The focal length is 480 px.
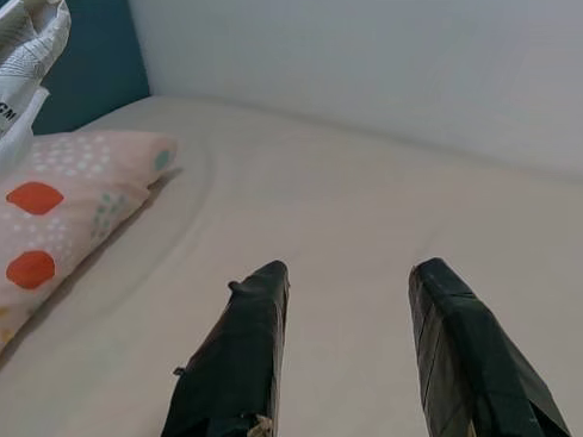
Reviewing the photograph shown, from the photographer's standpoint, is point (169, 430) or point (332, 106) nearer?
point (169, 430)

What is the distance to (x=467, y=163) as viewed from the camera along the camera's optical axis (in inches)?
33.31

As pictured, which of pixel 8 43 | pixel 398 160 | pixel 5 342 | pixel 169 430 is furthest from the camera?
pixel 398 160

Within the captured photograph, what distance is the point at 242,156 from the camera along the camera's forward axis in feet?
3.020

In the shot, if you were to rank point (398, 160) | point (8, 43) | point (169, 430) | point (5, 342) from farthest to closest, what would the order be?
point (398, 160) → point (5, 342) → point (8, 43) → point (169, 430)

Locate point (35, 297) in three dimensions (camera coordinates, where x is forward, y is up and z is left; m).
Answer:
(0.596, -0.096, 0.312)

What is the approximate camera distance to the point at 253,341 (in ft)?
0.235

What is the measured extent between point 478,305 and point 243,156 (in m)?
0.858

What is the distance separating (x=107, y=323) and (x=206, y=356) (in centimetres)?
59.1

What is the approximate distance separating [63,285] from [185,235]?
0.181 metres

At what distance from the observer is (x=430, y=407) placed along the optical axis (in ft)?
0.280

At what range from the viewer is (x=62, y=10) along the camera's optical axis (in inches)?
6.82

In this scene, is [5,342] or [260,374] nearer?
[260,374]

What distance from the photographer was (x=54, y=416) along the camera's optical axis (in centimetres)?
51.3

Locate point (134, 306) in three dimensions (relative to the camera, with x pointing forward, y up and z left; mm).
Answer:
(631, -114, 203)

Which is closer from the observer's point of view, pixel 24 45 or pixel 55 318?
pixel 24 45

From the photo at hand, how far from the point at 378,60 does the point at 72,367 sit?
69.9cm

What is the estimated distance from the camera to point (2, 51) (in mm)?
166

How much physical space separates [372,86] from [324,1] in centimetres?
17.6

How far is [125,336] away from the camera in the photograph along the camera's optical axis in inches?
23.24

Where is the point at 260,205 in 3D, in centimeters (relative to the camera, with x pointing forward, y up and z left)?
(79.3, 2.1, 5.0)

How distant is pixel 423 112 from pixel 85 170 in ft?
1.911

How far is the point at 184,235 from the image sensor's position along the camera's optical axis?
0.748 metres
